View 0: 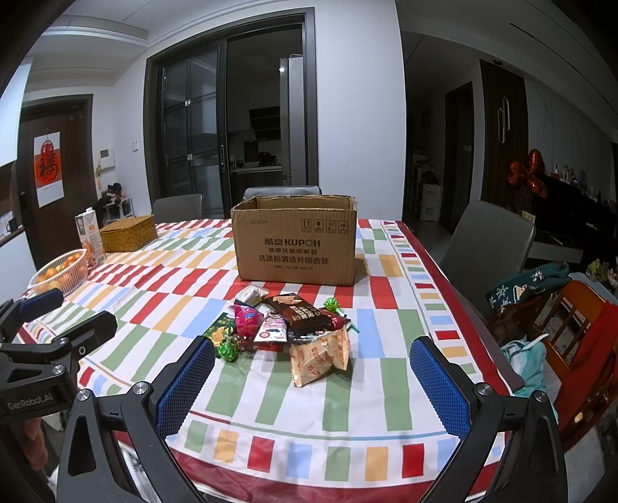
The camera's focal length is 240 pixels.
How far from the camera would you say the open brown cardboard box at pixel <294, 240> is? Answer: Roughly 43.3 centimeters from the viewpoint.
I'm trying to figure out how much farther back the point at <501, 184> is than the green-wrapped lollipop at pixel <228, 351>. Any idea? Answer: Something like 161.8 centimeters.
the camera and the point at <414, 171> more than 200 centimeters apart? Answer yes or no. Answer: Yes.
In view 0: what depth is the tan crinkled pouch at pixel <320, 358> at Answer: It's 26.6 centimeters away.
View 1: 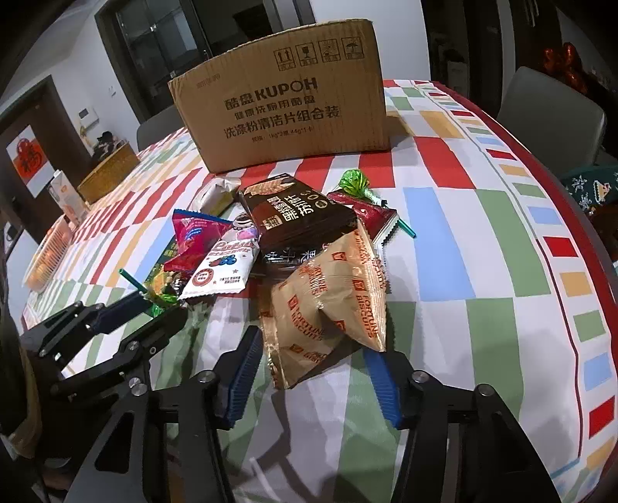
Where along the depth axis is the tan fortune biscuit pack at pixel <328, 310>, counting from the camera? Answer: Around 9.4 centimeters.
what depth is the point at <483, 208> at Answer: I'd say 16.2 centimeters.
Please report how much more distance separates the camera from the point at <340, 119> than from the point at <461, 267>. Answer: About 7.6 centimeters further away.
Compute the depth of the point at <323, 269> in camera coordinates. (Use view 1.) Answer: Looks like 10.5 centimeters.
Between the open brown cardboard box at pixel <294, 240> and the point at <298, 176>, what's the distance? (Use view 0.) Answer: About 146.8 centimeters apart.
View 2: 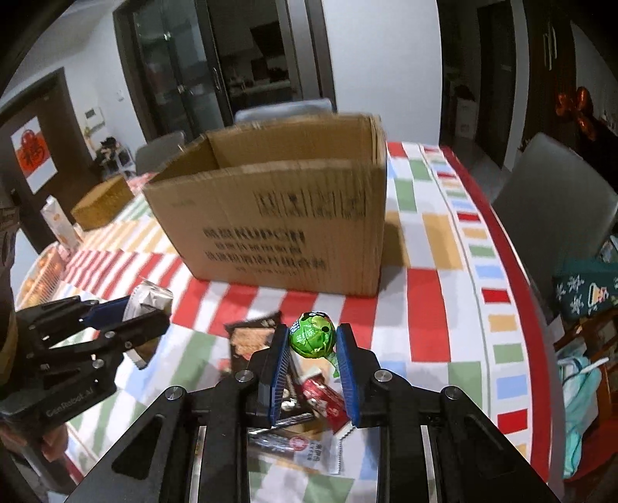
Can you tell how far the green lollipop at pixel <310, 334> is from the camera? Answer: It's roughly 11.4 centimeters from the lens.
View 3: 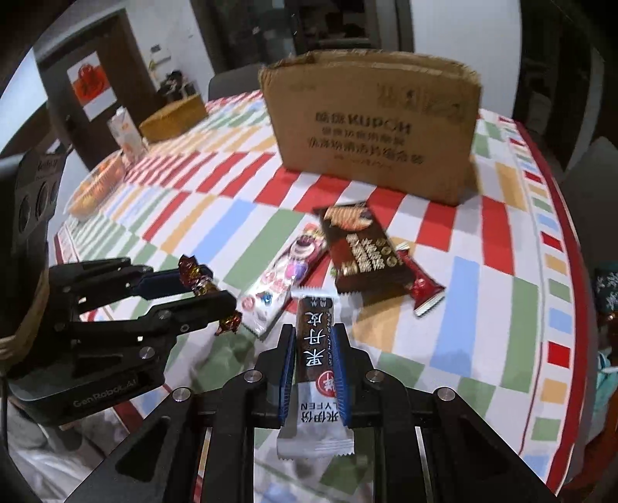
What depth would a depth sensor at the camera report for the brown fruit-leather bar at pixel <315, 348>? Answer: 11.3 centimeters, roughly.
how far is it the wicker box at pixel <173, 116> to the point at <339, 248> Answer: That's roughly 71.5 centimeters.
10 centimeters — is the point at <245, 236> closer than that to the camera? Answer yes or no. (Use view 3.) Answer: No.
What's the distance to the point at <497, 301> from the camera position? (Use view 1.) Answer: 11.6 centimeters, roughly.
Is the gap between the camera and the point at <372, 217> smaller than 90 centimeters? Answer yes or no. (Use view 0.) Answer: No.
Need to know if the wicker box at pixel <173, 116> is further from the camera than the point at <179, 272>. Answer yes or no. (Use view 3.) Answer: Yes.
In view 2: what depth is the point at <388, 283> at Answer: It's about 26.0 centimeters away.
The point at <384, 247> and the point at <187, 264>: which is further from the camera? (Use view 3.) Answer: The point at <384, 247> lies farther out.
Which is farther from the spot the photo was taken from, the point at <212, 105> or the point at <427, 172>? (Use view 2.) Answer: The point at <212, 105>, I'd say.
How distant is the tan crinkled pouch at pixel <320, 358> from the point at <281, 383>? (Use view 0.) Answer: Approximately 6.1 centimeters.
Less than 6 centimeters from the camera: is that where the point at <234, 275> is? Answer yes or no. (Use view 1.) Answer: No.
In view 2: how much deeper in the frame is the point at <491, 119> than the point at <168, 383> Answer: 167.5 centimeters, approximately.
